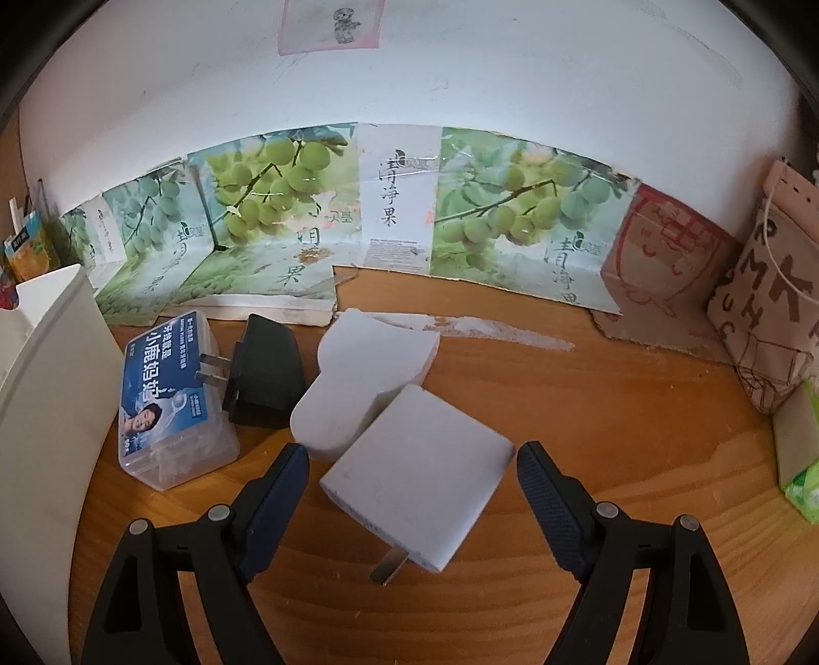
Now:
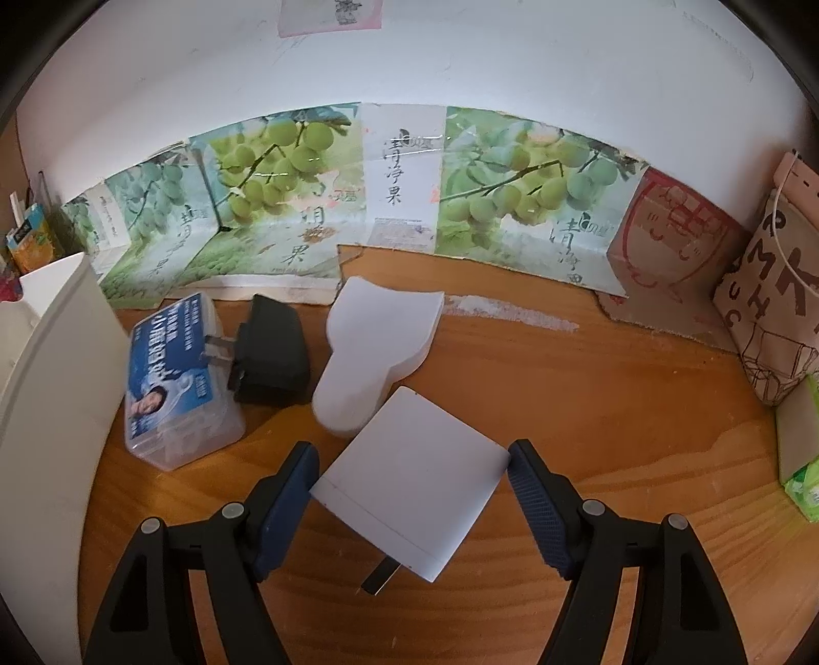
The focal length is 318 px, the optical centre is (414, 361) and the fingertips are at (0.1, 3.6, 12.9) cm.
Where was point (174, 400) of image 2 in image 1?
[168, 419]
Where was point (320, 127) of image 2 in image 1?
[317, 146]
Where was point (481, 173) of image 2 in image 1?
[476, 194]
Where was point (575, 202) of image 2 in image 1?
[569, 221]
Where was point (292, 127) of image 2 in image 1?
[289, 146]
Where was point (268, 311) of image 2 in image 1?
[264, 331]
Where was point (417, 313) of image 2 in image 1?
[413, 336]
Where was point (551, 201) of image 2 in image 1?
[544, 221]
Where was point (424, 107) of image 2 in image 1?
[420, 128]
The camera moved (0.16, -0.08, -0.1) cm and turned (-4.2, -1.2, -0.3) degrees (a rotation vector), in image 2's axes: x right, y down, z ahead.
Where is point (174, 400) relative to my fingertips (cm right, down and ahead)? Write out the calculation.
In image 1: (168, 419)
Lens distortion: too large to triangulate
Depth ≈ 10.8 cm
Right of the camera ≈ -10.4 cm
Down from the camera ≈ 1.7 cm
Offset = (right, down, depth) - fingertips = (-10.4, 1.7, 10.8) - (0.1, 3.6, 12.9) = (-10.5, -1.9, -2.1) cm
Is that point where the fingertips would close? no
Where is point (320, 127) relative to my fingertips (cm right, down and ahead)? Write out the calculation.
In image 1: (317, 146)
Lens distortion: too large to triangulate
Depth ≈ 17.5 cm
Right of the camera ≈ -6.8 cm
Down from the camera ≈ -16.9 cm
Offset = (right, down, depth) - fingertips = (-6.8, -16.9, 17.5) - (0.1, 3.6, 12.9) = (-6.9, -20.5, 4.6) cm
Is that point where the fingertips would close? no
